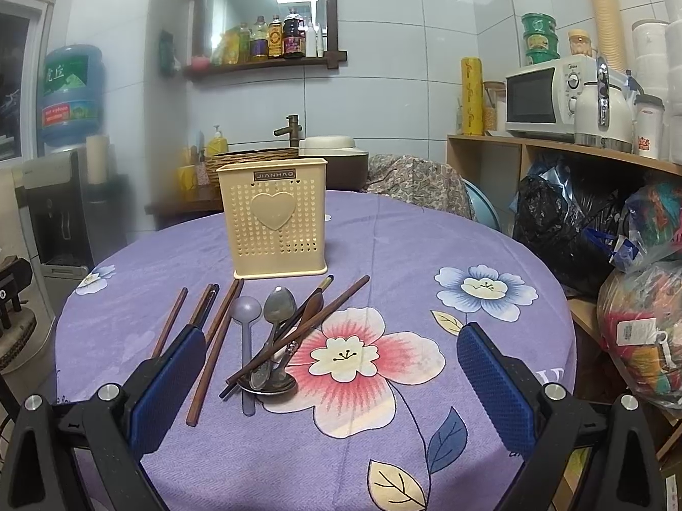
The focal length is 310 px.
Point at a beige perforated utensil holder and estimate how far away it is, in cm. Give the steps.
Location: (271, 201)
Edges: (225, 222), (324, 215)
Size in pixels = √((324 − 225)² + (222 − 215)²) = 99 px
Real size ≈ 13.2 cm
Depth = focal length × real size ÷ size in pixels = 310 × 13.2 ÷ 99 = 41.3 cm
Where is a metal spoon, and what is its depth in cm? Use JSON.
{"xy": [246, 311], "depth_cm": 32.8}
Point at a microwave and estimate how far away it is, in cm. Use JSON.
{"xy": [542, 91], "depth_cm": 76.2}
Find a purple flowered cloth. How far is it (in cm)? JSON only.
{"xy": [381, 465], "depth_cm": 16.0}
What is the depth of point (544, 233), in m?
0.670
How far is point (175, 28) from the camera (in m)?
1.087
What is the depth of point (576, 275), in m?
0.609
